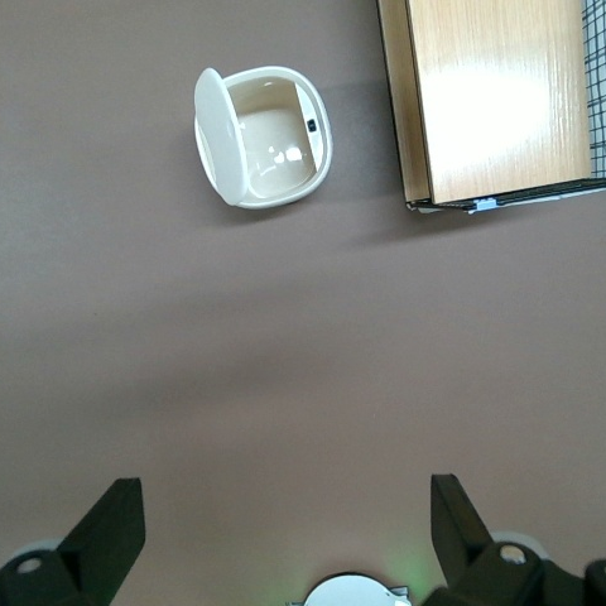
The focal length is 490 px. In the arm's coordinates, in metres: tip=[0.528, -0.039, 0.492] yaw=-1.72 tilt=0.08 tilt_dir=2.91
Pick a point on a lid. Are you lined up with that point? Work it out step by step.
Lid: at (217, 119)
Where the gripper would land: (318, 267)
Gap right in the image ≈ -0.086 m
Gap up in the image ≈ 0.162 m
Image right, in the arm's axes = (cos(yaw), sin(yaw)) = (cos(-1.72), sin(-1.72)) = (-0.149, -0.989)
Image up, in the arm's axes = (-sin(yaw), cos(yaw)) = (0.989, -0.149)
Move = gap right × image right + gap up × image up = -0.086 × (-0.149, -0.989) + 0.162 × (0.989, -0.149) = (0.173, 0.061) m
Goal = tip + move = (0.528, -0.039) + (0.173, 0.061) = (0.701, 0.022) m
Distance to move = √(0.173² + 0.061²) = 0.183 m
Lined up (within 0.02 m)? 0.183 ≥ 0.02, so no
